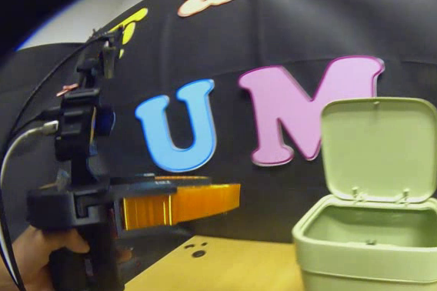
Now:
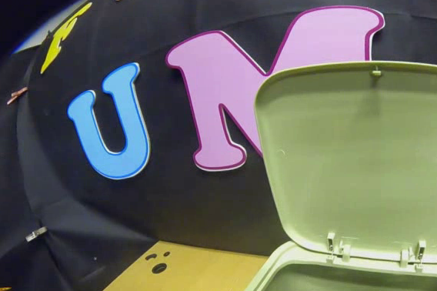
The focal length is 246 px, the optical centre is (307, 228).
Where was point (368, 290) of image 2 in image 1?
[378, 231]
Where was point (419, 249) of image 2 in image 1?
[405, 194]
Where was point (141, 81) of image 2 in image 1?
[214, 94]
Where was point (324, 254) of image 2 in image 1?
[350, 200]
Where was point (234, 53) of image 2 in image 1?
[289, 83]
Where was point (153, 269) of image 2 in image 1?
[193, 255]
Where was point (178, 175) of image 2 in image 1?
[233, 168]
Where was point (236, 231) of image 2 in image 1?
[273, 217]
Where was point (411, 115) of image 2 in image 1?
[393, 123]
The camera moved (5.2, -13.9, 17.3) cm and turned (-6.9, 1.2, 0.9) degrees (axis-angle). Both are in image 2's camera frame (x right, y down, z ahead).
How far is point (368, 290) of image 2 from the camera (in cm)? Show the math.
In image 1: (378, 231)
Lens distortion: too large to triangulate
Estimated depth ≈ 29.4 cm
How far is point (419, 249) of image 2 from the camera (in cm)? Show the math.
In image 1: (405, 194)
Lens distortion: too large to triangulate
Estimated depth ≈ 21.7 cm
